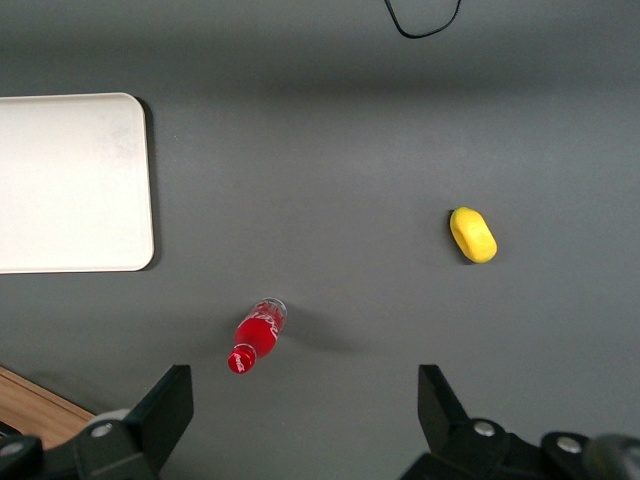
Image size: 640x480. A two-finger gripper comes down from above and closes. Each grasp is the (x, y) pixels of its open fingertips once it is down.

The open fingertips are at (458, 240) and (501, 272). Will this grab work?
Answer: No

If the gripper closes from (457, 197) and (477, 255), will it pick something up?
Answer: No

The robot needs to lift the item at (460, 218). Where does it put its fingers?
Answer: [[461, 205], [477, 264]]

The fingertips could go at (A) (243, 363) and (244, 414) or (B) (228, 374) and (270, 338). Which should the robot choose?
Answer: B

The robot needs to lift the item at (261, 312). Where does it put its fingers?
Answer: [[218, 339], [276, 358]]

